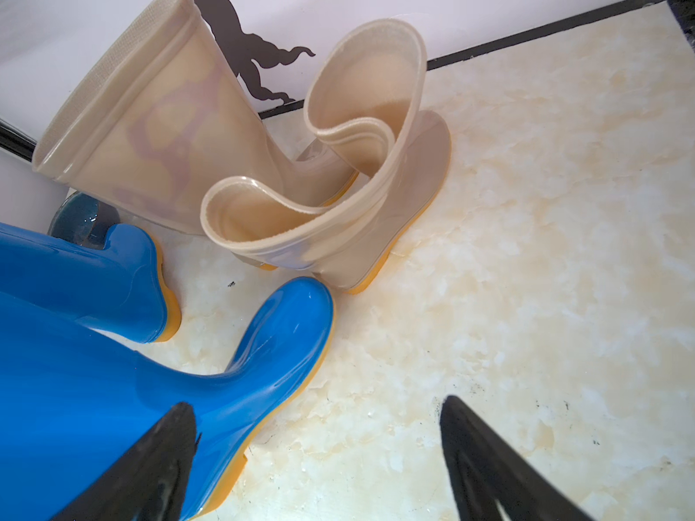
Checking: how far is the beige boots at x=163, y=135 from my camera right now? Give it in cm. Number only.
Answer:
22.5
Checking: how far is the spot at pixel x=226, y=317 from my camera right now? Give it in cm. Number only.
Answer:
41.8
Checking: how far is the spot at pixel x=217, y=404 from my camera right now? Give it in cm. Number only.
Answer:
21.1
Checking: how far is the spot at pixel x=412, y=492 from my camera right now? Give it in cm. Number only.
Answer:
30.2
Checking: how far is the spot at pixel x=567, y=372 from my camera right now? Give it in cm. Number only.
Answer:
30.0
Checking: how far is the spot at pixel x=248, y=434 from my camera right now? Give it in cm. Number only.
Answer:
23.2
